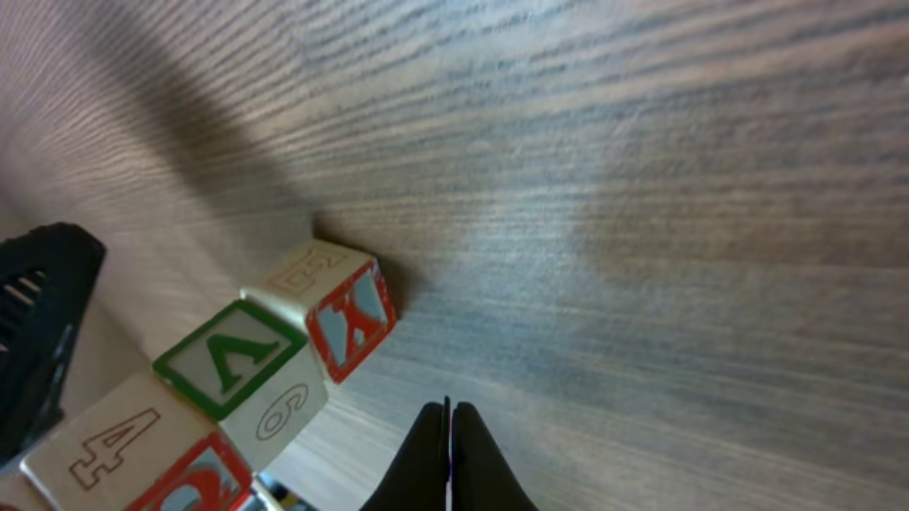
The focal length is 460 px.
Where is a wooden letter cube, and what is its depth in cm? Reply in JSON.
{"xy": [242, 368], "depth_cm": 11.6}
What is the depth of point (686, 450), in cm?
11.0
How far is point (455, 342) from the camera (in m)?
0.14
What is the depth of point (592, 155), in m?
0.08
